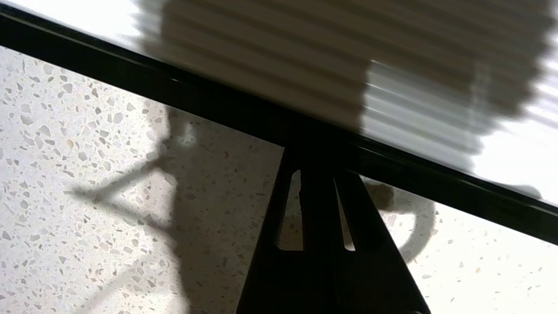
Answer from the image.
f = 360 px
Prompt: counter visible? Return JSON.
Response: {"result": true}

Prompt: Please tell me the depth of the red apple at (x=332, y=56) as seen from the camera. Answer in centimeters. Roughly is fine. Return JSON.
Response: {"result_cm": null}

